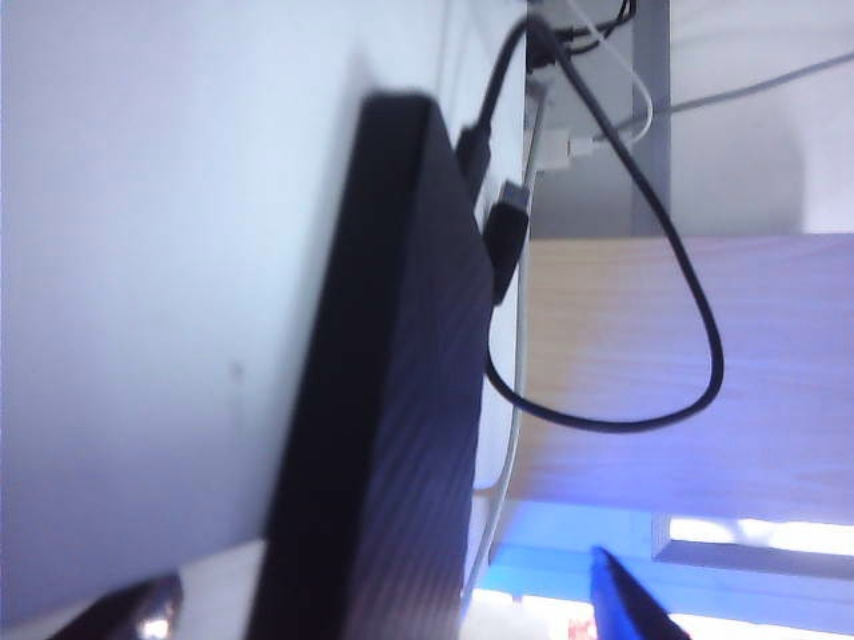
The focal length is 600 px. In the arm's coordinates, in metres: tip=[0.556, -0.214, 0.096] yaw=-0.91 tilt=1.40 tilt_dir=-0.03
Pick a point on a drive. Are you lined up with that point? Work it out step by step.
Drive: at (388, 387)
Where the gripper would land if it went straight down: (379, 564)
Error right in the image ≈ -0.007 m
Error up in the image ≈ 0.027 m
Image right, in the arm's axes = (cos(yaw), sin(yaw)) = (cos(-0.91), sin(-0.91)) = (0.614, -0.790)
Image up, in the arm's axes = (-sin(yaw), cos(yaw)) = (0.790, 0.614)
Move = error right * image right + error up * image up = -0.007 * (0.614, -0.790) + 0.027 * (0.790, 0.614) = (0.017, 0.022) m
New position = tip + move = (0.556, -0.214) + (0.017, 0.022) = (0.573, -0.192) m
Length of the move = sqrt(0.017^2 + 0.022^2) = 0.028 m
Lined up (within 0.02 m)? 0.028 >= 0.02, so no
